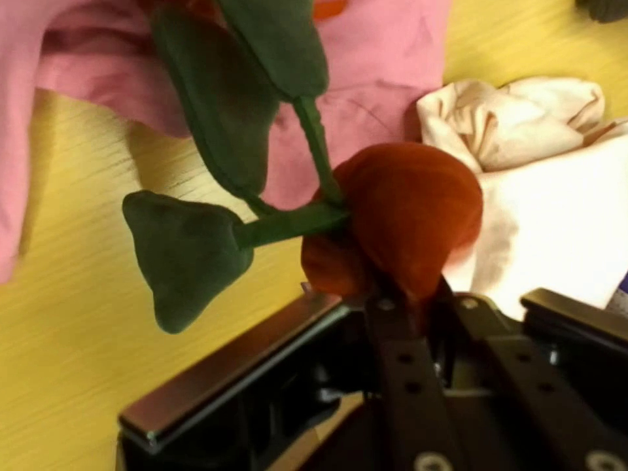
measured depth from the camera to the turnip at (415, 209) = 143 millimetres
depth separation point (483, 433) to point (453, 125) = 195 millimetres
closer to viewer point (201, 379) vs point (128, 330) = point (201, 379)
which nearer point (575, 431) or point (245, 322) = point (575, 431)
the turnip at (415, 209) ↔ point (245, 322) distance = 206 millimetres
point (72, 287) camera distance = 286 millimetres
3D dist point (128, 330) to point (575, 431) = 282 millimetres
